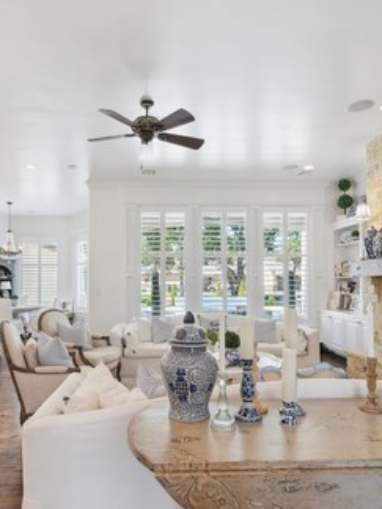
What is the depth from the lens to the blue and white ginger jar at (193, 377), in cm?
149.6
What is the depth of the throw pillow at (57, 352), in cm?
335.9
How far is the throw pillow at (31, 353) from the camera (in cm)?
335.0
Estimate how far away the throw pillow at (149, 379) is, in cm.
230.5
